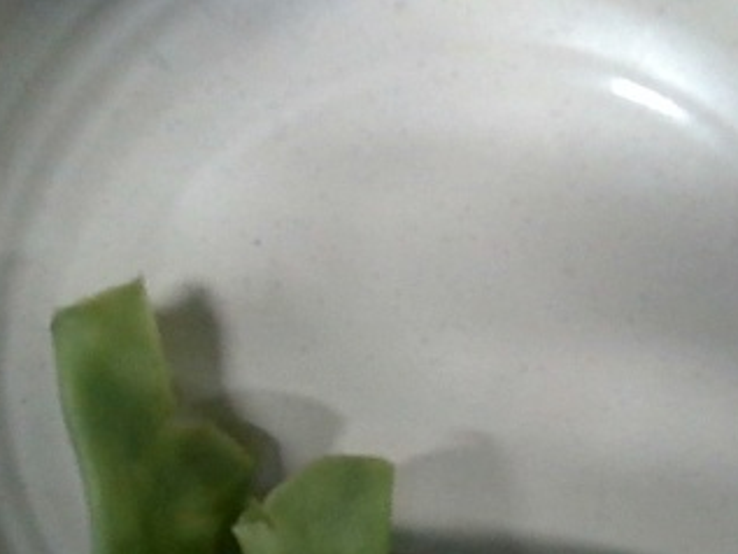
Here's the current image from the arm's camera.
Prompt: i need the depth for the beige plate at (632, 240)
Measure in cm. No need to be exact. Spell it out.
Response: thirteen centimetres

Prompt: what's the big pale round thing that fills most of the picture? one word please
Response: plate

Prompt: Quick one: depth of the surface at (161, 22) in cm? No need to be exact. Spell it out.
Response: twelve centimetres

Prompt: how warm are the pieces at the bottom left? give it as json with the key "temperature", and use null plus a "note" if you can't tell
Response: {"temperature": null, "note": "can't tell the temperature from a photo"}

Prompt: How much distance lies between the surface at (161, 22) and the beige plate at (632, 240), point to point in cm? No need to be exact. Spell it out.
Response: seven centimetres

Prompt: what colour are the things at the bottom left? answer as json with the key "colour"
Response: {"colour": "green"}

